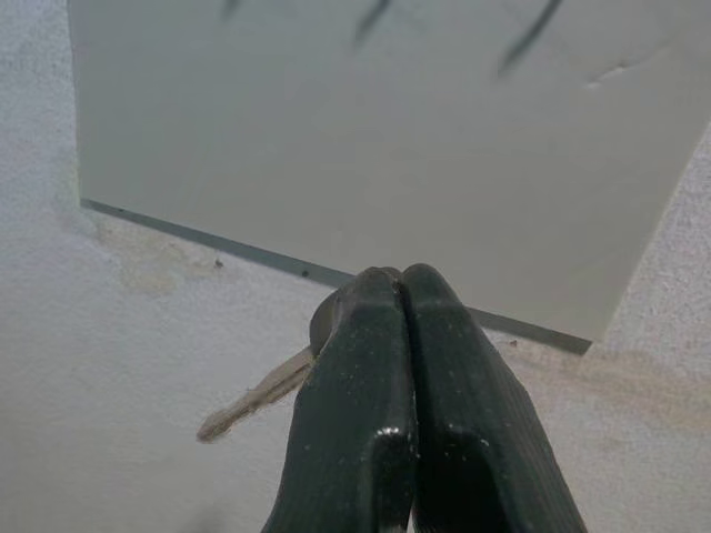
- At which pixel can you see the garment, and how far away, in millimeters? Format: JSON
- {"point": null, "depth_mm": null}
